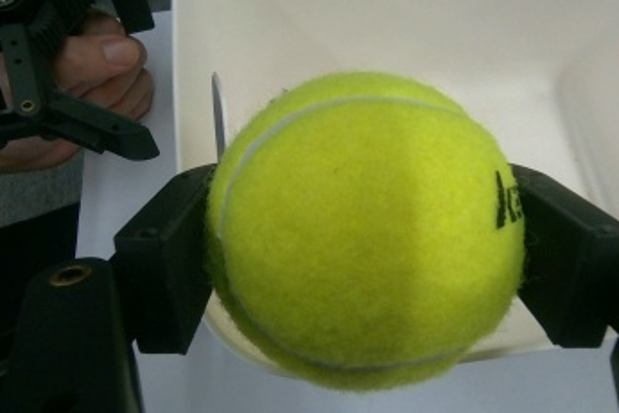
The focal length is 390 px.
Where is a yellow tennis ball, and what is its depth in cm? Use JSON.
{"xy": [366, 219], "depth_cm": 7.2}
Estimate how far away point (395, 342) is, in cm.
7.4
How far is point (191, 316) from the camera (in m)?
0.081
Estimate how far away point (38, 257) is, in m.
0.369
